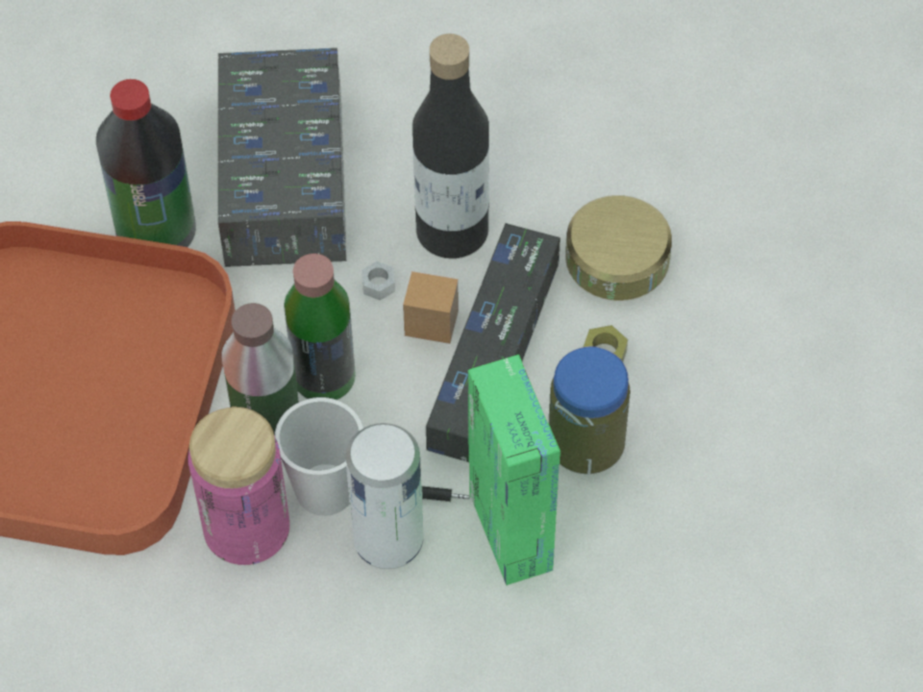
- How far from the camera would you say the block at <431, 307> is, in metres? Number only.
= 1.88
- Would you say the spot at pixel <325, 367> lies more than 0.9 m from where the camera is?
= yes
- Checking: how far is the spot at pixel <382, 470> from my camera right now, in metres? Number only.
= 1.71
- From where the camera is, is the spot at pixel <81, 32> the more distant one compared to the can at <386, 495>?
= yes
